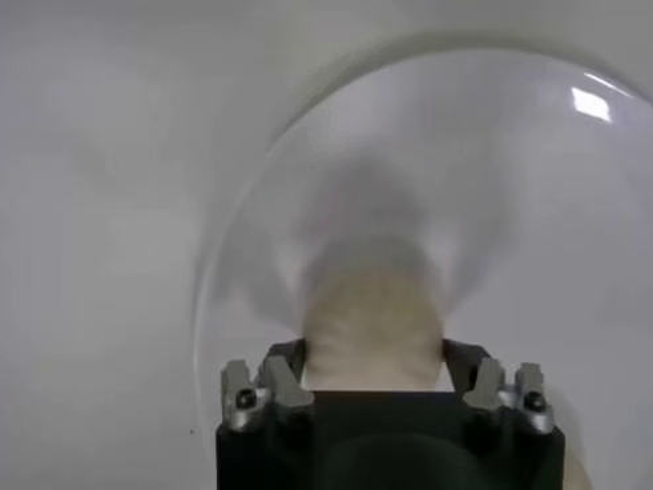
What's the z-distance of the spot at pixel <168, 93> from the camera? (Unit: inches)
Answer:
It's about 9.7 in away.
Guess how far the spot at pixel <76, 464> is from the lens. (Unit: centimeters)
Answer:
24.5 cm from the camera.
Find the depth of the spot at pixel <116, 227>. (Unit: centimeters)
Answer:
It's roughly 24.6 cm from the lens.
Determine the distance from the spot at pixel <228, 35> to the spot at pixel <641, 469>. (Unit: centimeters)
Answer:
I get 34.5 cm.
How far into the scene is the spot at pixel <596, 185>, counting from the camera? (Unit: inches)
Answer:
9.3 in from the camera.
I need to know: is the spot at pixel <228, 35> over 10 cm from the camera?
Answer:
yes
